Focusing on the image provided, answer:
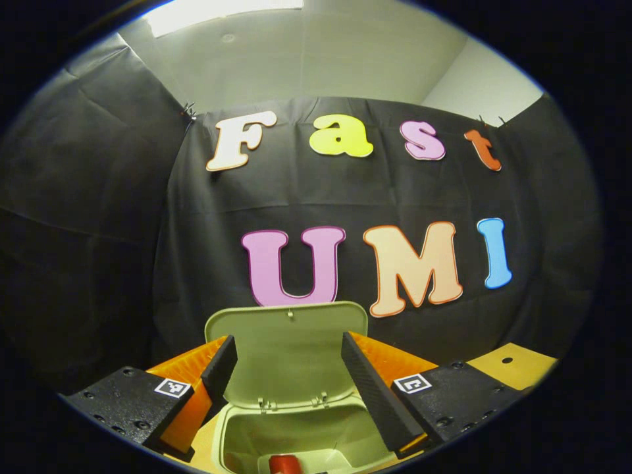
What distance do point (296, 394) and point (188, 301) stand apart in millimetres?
591

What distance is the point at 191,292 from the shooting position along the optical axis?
62.2cm

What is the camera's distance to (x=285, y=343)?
208 mm

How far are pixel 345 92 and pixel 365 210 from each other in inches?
66.13

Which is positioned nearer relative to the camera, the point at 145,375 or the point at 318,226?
the point at 145,375

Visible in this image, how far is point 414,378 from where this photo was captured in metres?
0.066

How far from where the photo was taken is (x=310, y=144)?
2.270ft

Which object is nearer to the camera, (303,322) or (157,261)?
(303,322)

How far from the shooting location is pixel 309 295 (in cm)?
60.3

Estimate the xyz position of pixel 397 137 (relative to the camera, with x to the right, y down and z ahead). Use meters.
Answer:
(0.334, -0.439, 0.698)

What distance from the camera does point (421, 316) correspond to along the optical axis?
1.882ft

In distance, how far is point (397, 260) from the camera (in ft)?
1.985

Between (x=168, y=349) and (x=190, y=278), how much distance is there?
0.343 meters

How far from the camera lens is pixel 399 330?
0.572m

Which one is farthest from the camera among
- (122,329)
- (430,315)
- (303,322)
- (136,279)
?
(430,315)

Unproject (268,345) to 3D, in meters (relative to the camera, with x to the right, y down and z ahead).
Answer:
(-0.050, 0.138, 0.202)

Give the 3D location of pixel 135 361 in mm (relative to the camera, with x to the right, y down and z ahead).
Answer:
(-553, 457, 362)

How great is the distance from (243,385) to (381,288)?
0.494m

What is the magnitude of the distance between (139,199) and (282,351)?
25.39 inches

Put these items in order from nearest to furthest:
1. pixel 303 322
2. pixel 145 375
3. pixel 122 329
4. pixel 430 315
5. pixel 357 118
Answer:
pixel 145 375 → pixel 303 322 → pixel 122 329 → pixel 430 315 → pixel 357 118

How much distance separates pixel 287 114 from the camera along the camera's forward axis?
2.364 feet

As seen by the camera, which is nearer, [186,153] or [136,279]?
[136,279]

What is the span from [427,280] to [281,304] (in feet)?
1.533
